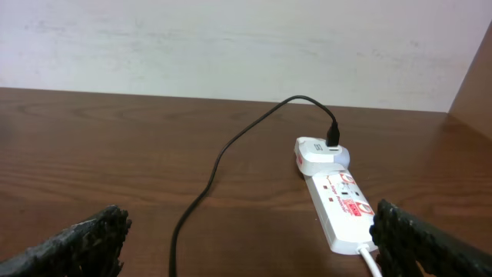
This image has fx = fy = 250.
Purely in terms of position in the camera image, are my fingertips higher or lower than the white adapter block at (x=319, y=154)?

lower

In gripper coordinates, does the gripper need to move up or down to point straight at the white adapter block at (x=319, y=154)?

down

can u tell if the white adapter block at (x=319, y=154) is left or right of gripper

right

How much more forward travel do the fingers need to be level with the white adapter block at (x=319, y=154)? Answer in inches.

8.9 inches

